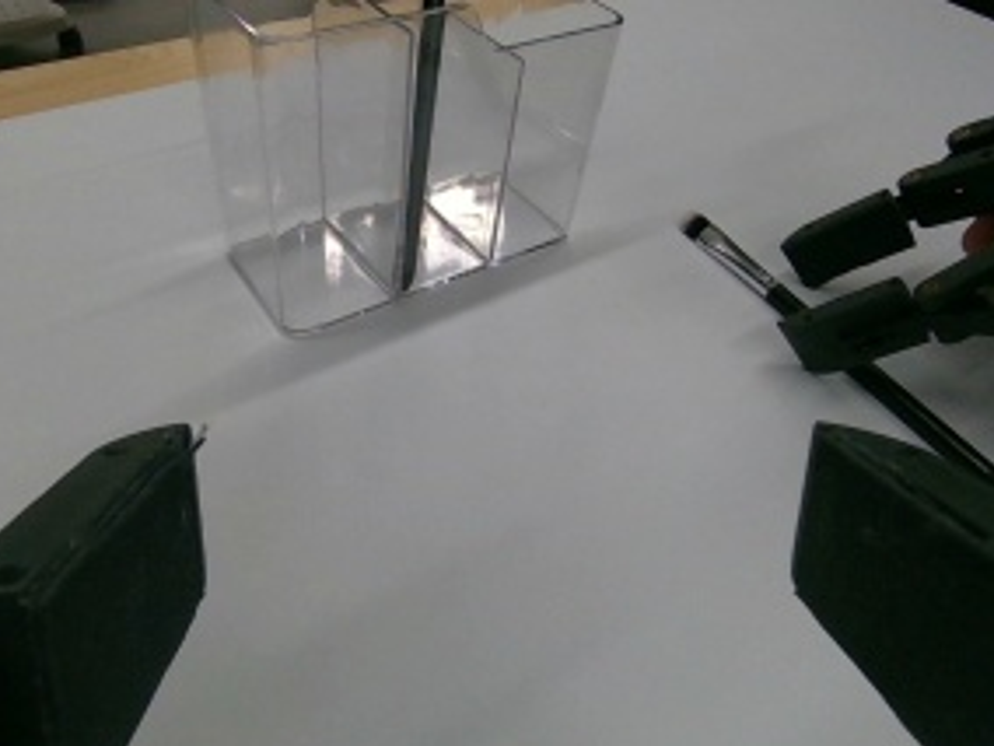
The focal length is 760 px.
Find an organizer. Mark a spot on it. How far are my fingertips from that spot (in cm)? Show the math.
Where the fingertips would meet: pixel (485, 470), depth ≈ 11.4 cm
Organizer: pixel (400, 113), depth ≈ 22.1 cm
Forward = object depth − fingertip depth = 22.1 − 11.4 = 10.7 cm
Right of the fingertips ≈ -1.6 cm
Down from the fingertips ≈ -9.7 cm
Total distance = √(forward² + right² + down²) = √(10.7² + (-1.6)² + (-9.7)²) = 14.5 cm
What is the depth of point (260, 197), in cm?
22.6
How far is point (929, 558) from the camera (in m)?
0.078
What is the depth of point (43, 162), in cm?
32.5
